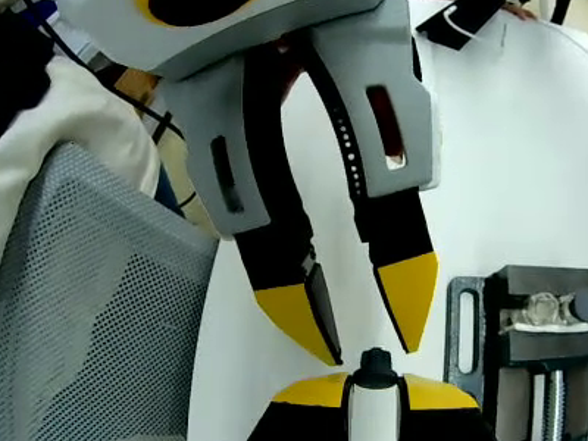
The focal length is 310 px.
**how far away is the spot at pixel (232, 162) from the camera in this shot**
10.3 centimetres

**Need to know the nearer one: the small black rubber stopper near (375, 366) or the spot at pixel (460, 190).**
the small black rubber stopper near (375, 366)

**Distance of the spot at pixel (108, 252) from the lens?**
20.7 centimetres

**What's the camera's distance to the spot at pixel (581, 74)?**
27.0 centimetres

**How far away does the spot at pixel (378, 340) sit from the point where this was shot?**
19.6 centimetres

